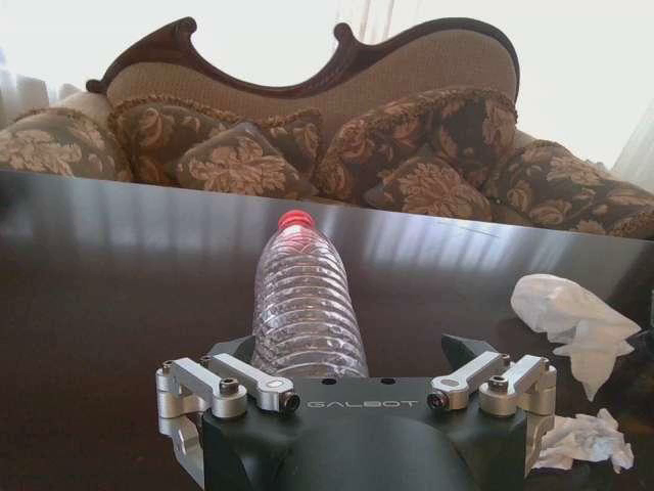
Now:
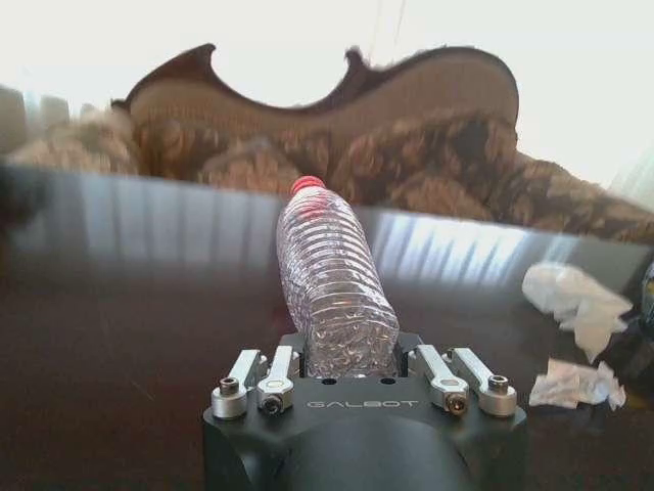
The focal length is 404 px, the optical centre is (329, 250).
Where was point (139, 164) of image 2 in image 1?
[114, 151]
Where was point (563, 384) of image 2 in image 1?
[556, 443]
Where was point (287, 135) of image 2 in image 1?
[273, 119]
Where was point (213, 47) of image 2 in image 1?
[192, 23]
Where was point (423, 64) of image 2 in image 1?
[417, 39]
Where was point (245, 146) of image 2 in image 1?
[228, 131]
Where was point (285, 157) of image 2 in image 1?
[271, 142]
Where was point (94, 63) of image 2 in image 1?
[71, 42]
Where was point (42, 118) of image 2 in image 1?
[20, 101]
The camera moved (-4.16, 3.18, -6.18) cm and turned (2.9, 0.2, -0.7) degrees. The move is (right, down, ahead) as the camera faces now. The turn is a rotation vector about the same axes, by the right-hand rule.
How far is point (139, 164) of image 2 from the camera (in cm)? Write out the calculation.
Match in image 1: (114, 151)
Lens distortion: small
With the camera's turn undone = (114, 151) rotated by (-2.9, -0.2, 0.7) degrees = (116, 170)
Disparity in x = 116 - 139 = -23 px
Pixels from centre = 116 - 329 = -213 px
Depth = (focal length × move right - pixels from centre × move ahead) / disparity = (404 × (-4.16) - (-213) × (-6.18)) / (-23) = (-1680.64 - 1316.34) / (-23) = -2996.98 / (-23) = 130.3 cm
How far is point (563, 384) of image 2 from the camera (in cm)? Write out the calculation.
Match in image 1: (556, 443)
Lens distortion: small
With the camera's turn undone = (556, 443) rotated by (-2.9, -0.2, 0.7) degrees = (558, 471)
Disparity in y = 471 - 384 = 87 px
Pixels from centre = 471 - 250 = 221 px
Depth = (focal length × move down - pixels from centre × move ahead) / disparity = (404 × 3.18 - 221 × (-6.18)) / 87 = (1284.72 - (-1365.78)) / 87 = 2650.5 / 87 = 30.5 cm
